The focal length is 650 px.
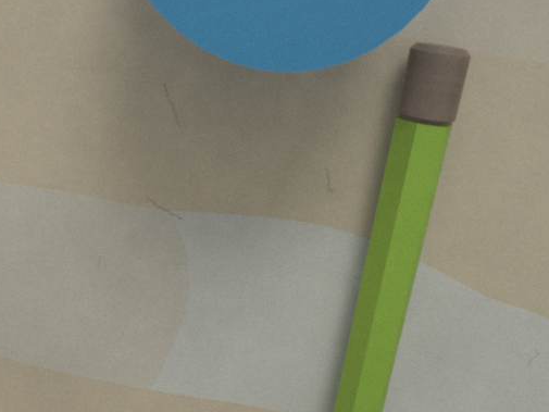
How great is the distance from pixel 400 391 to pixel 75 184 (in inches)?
3.15

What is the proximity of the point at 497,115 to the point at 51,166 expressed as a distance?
0.082m

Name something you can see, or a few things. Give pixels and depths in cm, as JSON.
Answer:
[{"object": "pencil", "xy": [394, 252], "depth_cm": 11.7}]

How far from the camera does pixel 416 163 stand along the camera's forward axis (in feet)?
0.368

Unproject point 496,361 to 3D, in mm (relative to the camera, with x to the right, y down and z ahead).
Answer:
(47, 33, 138)

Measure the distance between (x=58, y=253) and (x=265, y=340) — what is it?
4.5 centimetres

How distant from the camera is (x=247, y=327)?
131mm

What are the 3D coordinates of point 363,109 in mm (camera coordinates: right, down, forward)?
(16, -17, 118)

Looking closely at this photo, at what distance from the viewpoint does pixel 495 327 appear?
135mm

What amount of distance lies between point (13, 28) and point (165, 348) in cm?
6.7

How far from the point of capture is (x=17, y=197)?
0.119 metres

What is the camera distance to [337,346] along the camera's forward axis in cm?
13.4

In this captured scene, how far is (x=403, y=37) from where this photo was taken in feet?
0.376

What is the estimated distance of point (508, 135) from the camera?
122mm

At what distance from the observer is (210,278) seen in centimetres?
12.7
